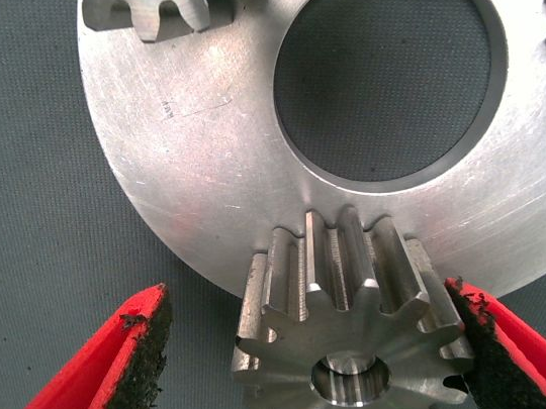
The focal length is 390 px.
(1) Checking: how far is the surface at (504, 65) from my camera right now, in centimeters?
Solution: 8.5
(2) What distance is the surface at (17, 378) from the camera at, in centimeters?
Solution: 14.8
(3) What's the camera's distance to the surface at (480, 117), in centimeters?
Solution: 9.3
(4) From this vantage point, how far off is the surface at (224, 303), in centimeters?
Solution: 12.6
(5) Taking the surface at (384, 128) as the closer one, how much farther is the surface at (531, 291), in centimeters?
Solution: 2.2
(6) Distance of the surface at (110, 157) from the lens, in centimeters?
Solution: 9.6
